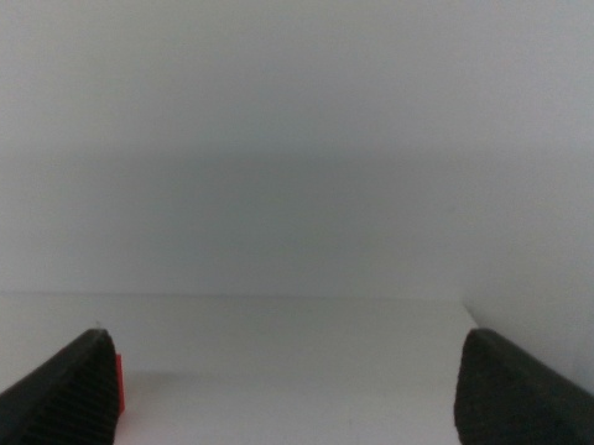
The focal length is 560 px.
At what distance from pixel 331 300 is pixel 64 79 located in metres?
0.377

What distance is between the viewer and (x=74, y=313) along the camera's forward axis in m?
0.571

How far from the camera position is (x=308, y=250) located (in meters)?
0.643

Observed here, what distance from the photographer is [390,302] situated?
666mm

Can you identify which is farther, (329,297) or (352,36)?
(329,297)

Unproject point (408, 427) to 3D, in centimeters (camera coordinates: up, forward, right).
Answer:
(-16.2, 45.4, 8.8)

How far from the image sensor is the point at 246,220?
24.63 inches

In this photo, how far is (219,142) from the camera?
1.941 feet

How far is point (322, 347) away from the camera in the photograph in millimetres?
559

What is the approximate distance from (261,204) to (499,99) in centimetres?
26.9

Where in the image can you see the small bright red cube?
(120, 382)

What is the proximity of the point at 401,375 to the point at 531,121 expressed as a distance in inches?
11.59

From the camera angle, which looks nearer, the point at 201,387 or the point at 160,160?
the point at 201,387

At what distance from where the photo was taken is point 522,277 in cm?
66.3

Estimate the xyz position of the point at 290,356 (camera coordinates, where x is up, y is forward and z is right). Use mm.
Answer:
(-128, 537, -7)

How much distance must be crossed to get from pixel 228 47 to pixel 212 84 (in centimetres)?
4.0

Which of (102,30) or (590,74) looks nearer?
(102,30)

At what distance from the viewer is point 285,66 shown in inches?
22.36
